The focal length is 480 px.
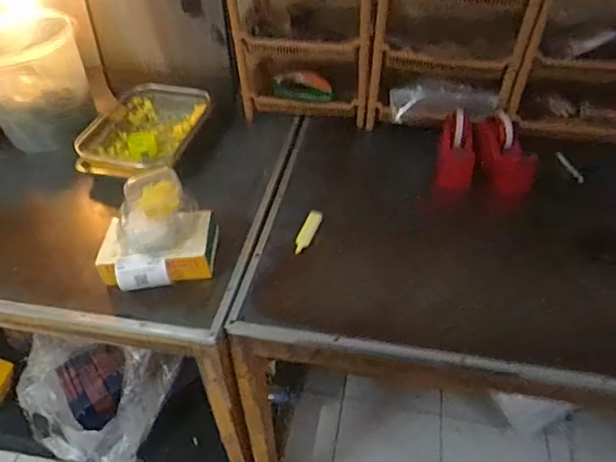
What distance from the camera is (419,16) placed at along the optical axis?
1.077m

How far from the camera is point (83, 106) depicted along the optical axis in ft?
3.662

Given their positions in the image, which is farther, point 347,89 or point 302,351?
point 347,89

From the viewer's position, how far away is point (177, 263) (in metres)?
0.749

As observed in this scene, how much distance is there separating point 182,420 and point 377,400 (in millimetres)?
580

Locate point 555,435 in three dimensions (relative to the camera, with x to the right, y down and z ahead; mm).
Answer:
(723, 596, 1390)

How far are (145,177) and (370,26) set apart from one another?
551mm

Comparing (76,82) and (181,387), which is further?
(181,387)

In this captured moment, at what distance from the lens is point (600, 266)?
0.818 m

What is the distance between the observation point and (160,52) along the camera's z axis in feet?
4.286

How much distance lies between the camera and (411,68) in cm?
100.6

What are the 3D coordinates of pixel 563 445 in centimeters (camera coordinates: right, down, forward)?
(74.4, 62.7, 138.8)

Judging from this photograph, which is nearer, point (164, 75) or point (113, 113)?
point (113, 113)

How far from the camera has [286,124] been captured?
1.151 metres

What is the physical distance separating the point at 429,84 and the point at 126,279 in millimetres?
706

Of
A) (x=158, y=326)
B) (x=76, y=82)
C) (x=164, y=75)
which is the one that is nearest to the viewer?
(x=158, y=326)

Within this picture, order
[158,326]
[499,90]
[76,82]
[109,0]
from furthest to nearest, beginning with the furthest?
[109,0]
[76,82]
[499,90]
[158,326]

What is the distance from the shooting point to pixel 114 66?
1.333m

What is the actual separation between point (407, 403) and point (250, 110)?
0.988 m

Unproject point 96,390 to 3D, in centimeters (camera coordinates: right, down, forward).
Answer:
(-53.5, 40.3, 120.0)

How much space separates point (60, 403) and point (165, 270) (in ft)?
2.545

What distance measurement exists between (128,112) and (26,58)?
22.8cm

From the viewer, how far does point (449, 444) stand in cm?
140.6
